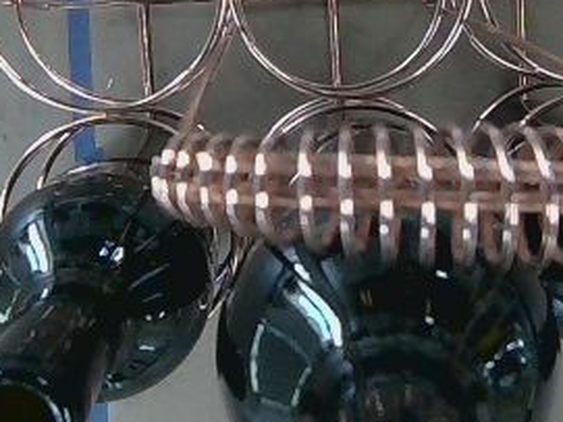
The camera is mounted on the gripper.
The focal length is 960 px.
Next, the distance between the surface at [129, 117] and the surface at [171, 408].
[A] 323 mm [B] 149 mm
B
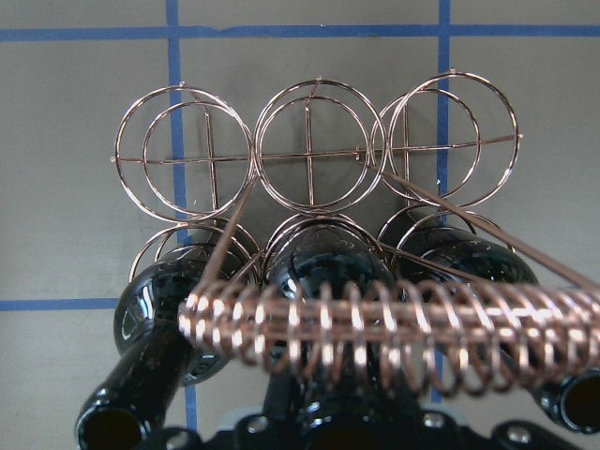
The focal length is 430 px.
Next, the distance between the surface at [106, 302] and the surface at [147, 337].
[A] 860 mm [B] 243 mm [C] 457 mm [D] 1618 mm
B
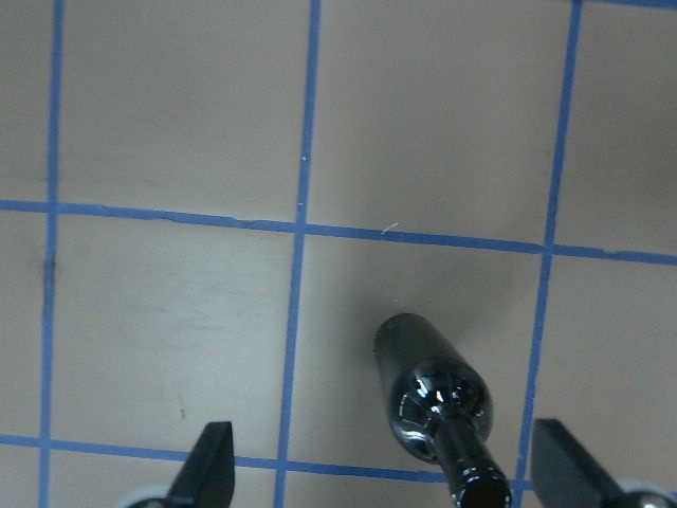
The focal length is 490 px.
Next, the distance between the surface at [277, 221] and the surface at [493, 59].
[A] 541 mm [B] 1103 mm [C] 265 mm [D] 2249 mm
C
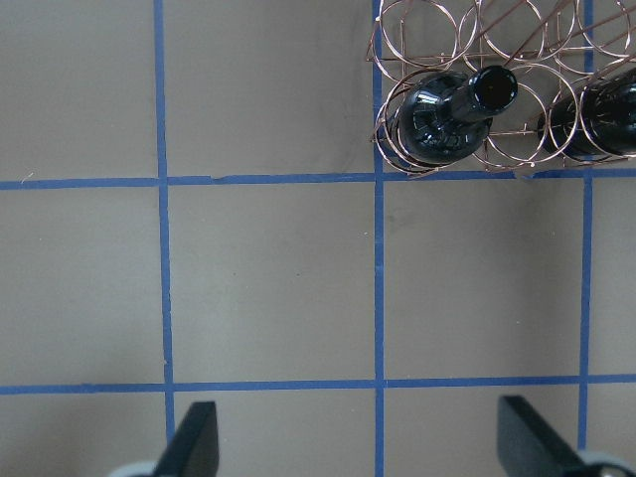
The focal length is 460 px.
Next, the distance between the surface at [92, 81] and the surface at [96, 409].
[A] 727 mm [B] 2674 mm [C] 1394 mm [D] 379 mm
D
